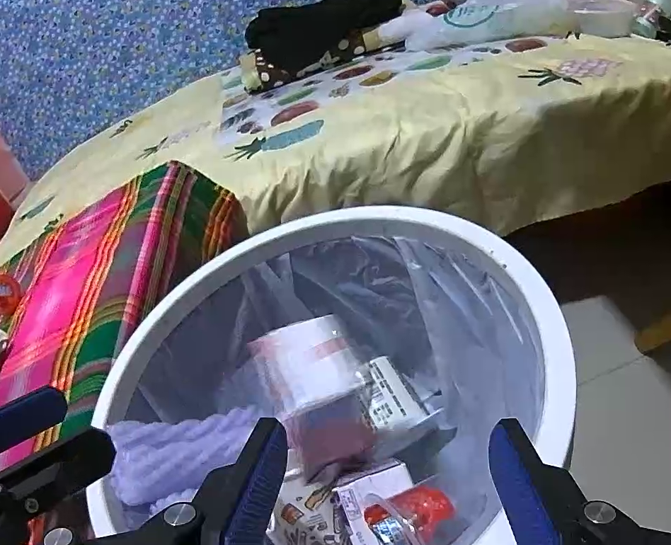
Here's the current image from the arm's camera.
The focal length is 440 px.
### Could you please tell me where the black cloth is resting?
The black cloth is on top of the bed.

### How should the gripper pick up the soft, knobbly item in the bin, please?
Pinch it gently and lift straight up.

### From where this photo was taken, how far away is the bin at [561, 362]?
14.0 centimeters

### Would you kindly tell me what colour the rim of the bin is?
The rim of the bin is white.

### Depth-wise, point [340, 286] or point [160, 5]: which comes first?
point [340, 286]

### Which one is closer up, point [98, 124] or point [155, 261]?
point [155, 261]

